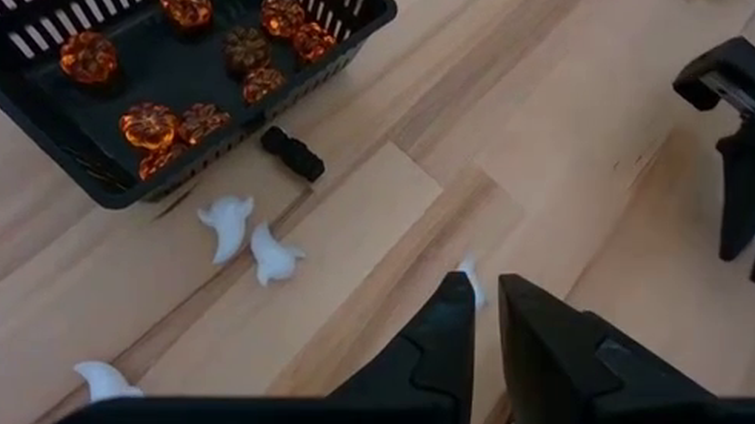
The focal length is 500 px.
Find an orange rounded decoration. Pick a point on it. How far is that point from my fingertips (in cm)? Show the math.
Where the fingertips would meet: pixel (497, 302), depth ≈ 11.0 cm
Orange rounded decoration: pixel (89, 59), depth ≈ 23.2 cm
Forward = object depth - fingertip depth = 23.2 - 11.0 = 12.2 cm
Right of the fingertips ≈ -18.0 cm
Down from the fingertips ≈ -9.3 cm
Straight-line distance = √(forward² + right² + down²) = √(12.2² + (-18.0)² + (-9.3)²) = 23.7 cm
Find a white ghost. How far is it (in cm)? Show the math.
Position in the image: (226, 215)
Edge pixels: (222, 199), (239, 248)
Apparent size = √((239 - 222)² + (248 - 199)²) = 52 px
True size ≈ 2.5 cm
Depth = focal length × true size / apparent size = 500 × 2.5 / 52 = 24.0 cm
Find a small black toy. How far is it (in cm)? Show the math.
Position in the image: (285, 146)
Edge pixels: (266, 132), (321, 174)
Apparent size = √((321 - 266)² + (174 - 132)²) = 69 px
True size ≈ 3.5 cm
Depth = focal length × true size / apparent size = 500 × 3.5 / 69 = 25.4 cm
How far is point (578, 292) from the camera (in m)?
0.290
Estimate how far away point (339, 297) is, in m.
0.247
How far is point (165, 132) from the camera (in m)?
0.234
